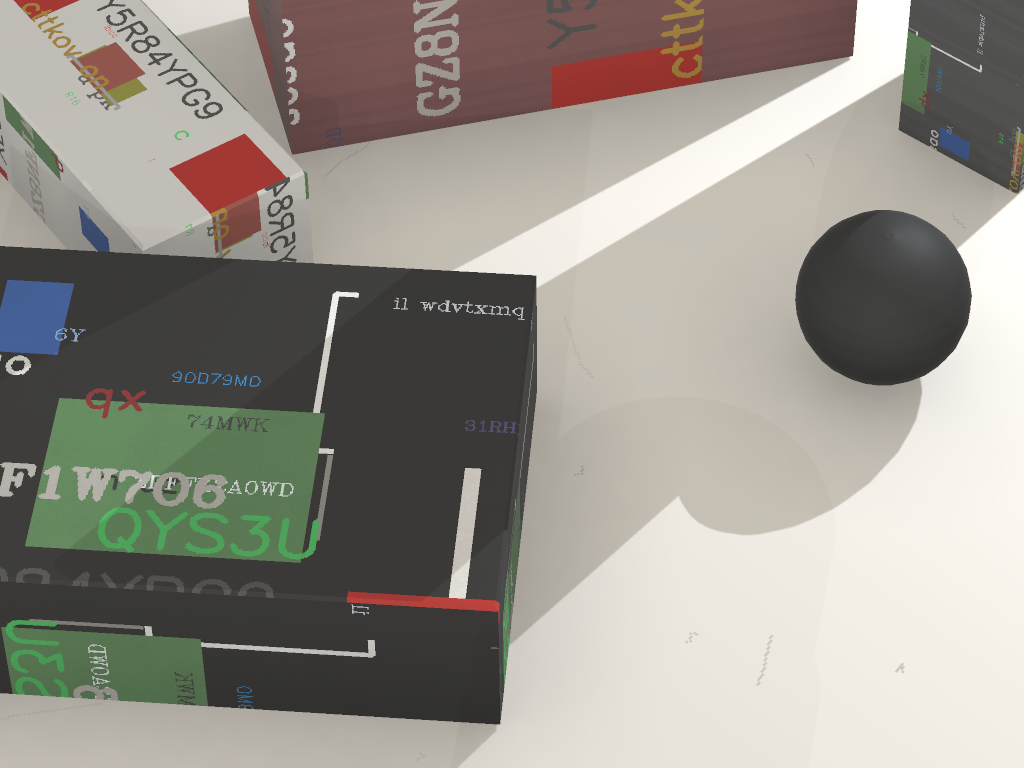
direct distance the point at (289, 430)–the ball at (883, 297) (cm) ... 14.7
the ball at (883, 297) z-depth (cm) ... 86.5
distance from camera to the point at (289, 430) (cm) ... 83.1
